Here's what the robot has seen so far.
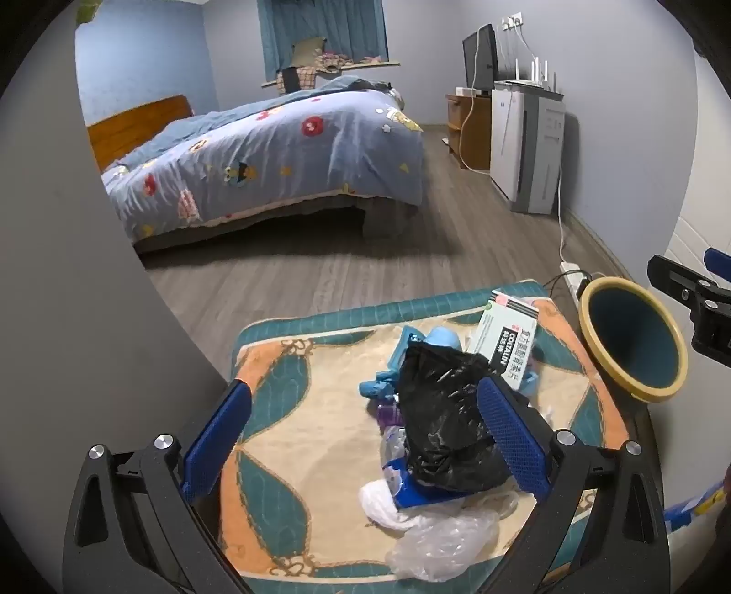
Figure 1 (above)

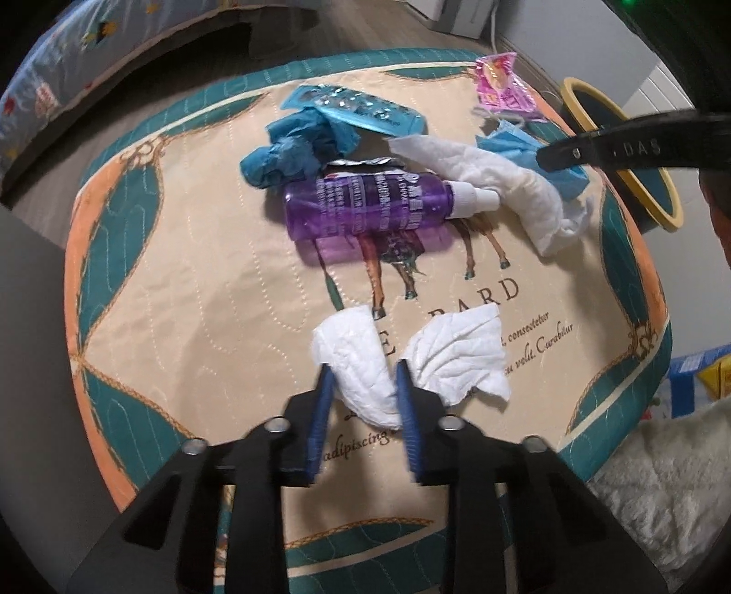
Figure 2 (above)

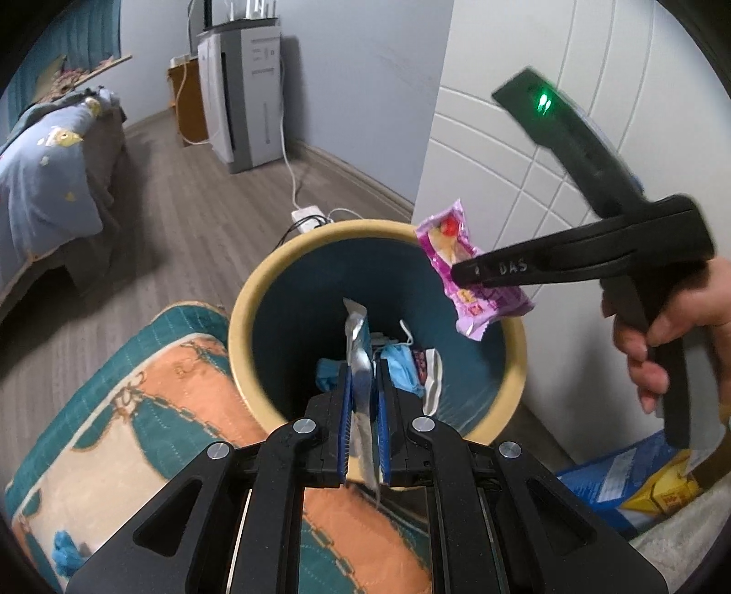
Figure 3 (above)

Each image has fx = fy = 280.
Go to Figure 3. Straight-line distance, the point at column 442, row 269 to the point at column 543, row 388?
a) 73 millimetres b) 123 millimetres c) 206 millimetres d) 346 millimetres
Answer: d
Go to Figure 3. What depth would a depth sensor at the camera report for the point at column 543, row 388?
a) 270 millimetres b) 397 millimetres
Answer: b
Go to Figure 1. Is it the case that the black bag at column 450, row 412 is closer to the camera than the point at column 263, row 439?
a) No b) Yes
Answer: b
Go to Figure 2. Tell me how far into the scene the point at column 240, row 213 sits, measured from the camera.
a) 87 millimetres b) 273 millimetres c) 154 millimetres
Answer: c
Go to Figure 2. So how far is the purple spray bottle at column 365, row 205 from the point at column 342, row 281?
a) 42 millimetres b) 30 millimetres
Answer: a
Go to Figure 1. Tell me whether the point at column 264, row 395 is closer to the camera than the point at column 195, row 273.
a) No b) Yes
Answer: b
